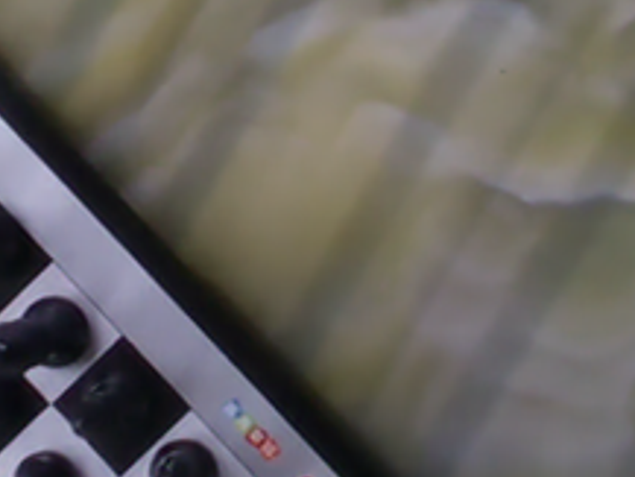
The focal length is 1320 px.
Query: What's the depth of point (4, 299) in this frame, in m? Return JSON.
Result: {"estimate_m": 0.290}
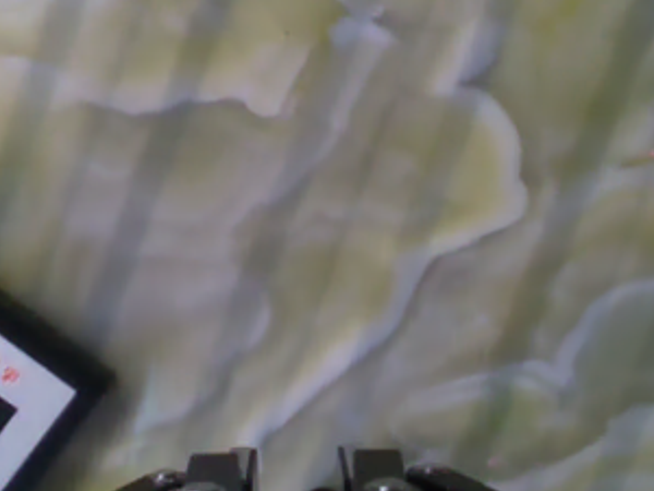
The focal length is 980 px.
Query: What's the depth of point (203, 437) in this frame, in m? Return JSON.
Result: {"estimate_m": 0.296}
